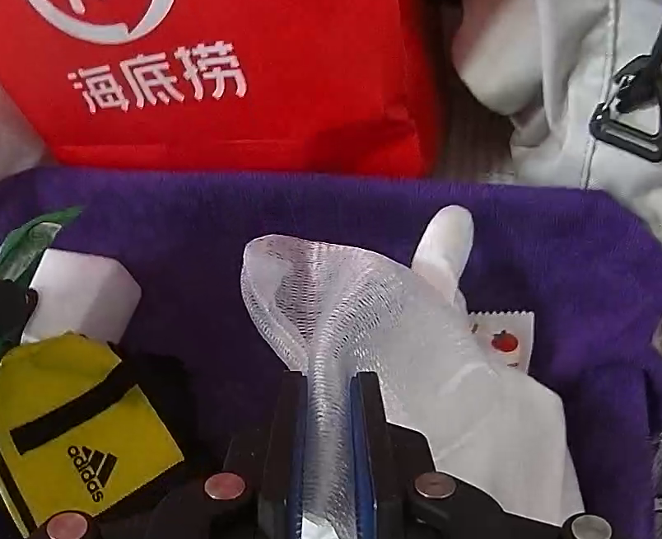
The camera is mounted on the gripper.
**Question:** Estimate the camera's range to the white glove at (493, 414). Reply in plain English.
**Answer:** The distance between the lens and the white glove at (493, 414) is 5.4 inches.

**Question:** How much extra distance from the camera does the spot at (120, 305) have compared with the small sachet at (506, 340)? Reply in plain English.
**Answer:** The depth gap between the small sachet at (506, 340) and the farther spot at (120, 305) is 1.8 inches.

**Question:** Estimate the distance from the camera to the spot at (325, 75). Reply in plain English.
**Answer:** The depth of the spot at (325, 75) is 7.4 inches.

**Question:** Check if the white block at (86, 291) is closer to camera than the spot at (513, 320).
**Answer:** No

**Question:** Estimate depth: the spot at (580, 330). Reply in plain English.
**Answer:** Judging by eye, the spot at (580, 330) is 6.5 inches from the camera.

**Question:** How far apart, point to point, are the spot at (331, 185) and the small sachet at (506, 340)? Reply in plain English.
**Answer:** Between the spot at (331, 185) and the small sachet at (506, 340), the distance is 3.9 inches.

**Question:** need distance the white block at (86, 291) to the spot at (589, 281)
Reply in plain English.
**Answer:** Measured in 3D, the distance from the white block at (86, 291) to the spot at (589, 281) is 8.4 inches.

